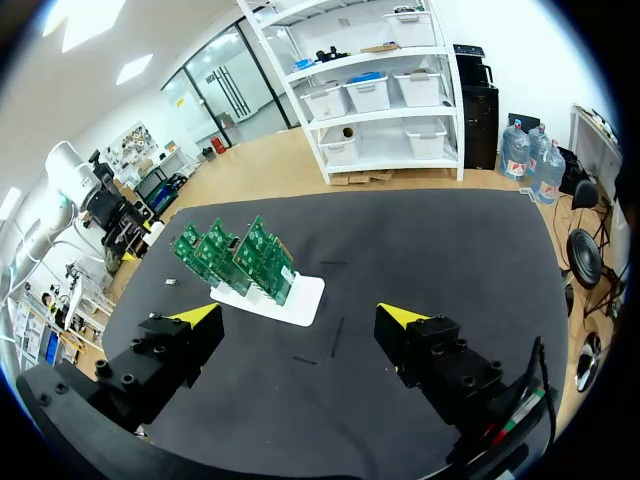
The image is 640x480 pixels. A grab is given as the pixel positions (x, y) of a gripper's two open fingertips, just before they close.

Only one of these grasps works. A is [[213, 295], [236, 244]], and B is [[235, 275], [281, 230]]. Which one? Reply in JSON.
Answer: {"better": "B", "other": "misses"}

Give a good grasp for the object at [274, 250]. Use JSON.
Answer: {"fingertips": [[244, 279], [266, 228]]}

